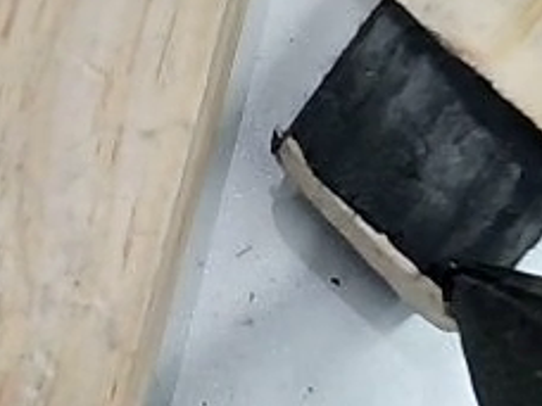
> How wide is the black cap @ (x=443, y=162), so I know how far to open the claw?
24 millimetres
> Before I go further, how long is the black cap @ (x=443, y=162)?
35 millimetres
